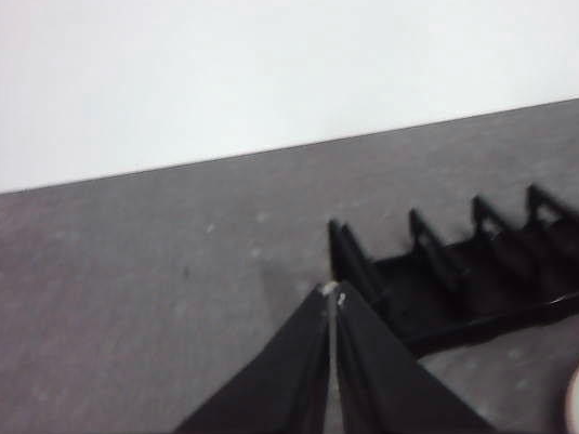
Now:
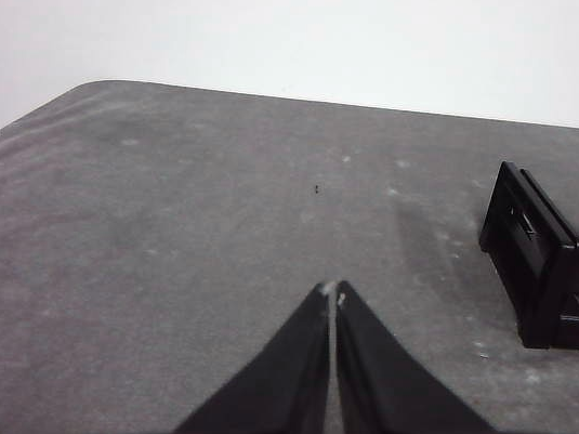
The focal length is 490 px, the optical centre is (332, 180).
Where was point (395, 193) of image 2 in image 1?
[258, 253]
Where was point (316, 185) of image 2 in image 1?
[185, 268]
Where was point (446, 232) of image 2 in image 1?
[305, 280]
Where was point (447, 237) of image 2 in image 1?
[306, 286]
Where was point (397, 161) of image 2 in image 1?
[257, 216]
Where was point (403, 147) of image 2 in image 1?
[260, 197]
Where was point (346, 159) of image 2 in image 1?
[210, 228]
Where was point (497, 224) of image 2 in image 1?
[339, 269]
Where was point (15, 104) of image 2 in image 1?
out of view
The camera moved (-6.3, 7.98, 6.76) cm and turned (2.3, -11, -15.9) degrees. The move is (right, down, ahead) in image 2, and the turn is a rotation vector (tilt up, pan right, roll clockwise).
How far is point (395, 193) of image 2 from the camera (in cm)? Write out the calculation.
In image 1: (258, 253)
Lens distortion: small
Without the rotation = (258, 253) rotated by (-2.3, 11, 15.9) degrees = (332, 262)
Disparity in y = 262 - 193 = 69 px
Pixels from centre = 262 - 180 = 82 px
Depth = (focal length · move down - pixels from centre · move ahead) / disparity = (490 · 7.98 - 82 · 6.76) / 69 = (3910.2 - 554.32) / 69 = 3355.88 / 69 = 48.6 cm
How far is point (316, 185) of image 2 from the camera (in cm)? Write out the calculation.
In image 1: (185, 268)
Lens distortion: small
Without the rotation = (185, 268) rotated by (-2.3, 11, 15.9) degrees = (261, 255)
Disparity in y = 255 - 185 = 70 px
Pixels from centre = 255 - 180 = 75 px
Depth = (focal length · move down - pixels from centre · move ahead) / disparity = (490 · 7.98 - 75 · 6.76) / 70 = (3910.2 - 507) / 70 = 3403.2 / 70 = 48.6 cm
